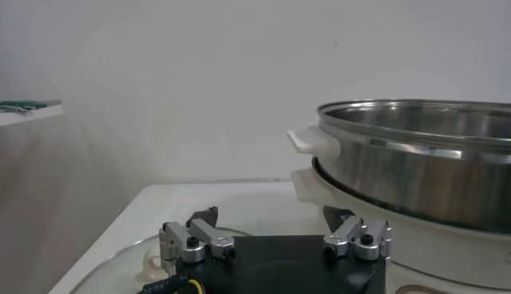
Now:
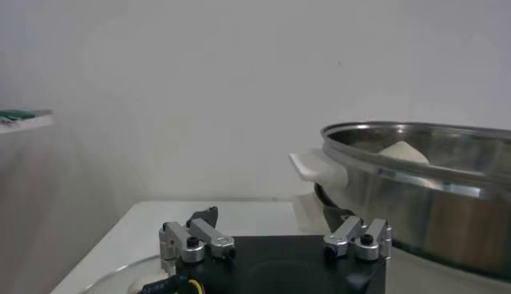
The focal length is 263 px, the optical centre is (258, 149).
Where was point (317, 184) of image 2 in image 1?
[314, 159]
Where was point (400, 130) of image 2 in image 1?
[393, 107]
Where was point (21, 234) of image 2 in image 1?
[35, 221]
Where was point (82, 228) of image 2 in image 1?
[92, 214]
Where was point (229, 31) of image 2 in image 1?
[226, 15]
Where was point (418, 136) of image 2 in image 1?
[410, 111]
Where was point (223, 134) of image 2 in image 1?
[224, 118]
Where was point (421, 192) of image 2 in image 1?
[410, 158]
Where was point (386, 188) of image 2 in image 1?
[377, 156]
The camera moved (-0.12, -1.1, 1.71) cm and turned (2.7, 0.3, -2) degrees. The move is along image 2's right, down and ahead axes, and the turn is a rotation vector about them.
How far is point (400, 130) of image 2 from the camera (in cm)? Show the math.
Match in image 1: (393, 107)
Lens distortion: small
Corrected for the turn = (393, 107) rotated by (-2.7, -0.3, 2) degrees = (392, 124)
Shift in x = 392 - 400 = -8 px, too small to triangulate
Depth by eye ≈ 40.5 cm
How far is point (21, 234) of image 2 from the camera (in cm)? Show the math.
Match in image 1: (35, 221)
Lens distortion: small
Corrected for the turn = (35, 221) rotated by (-2.7, -0.3, 2) degrees = (27, 227)
Shift in y = 227 - 234 = -7 px, too small to triangulate
Depth by eye ≈ 65.1 cm
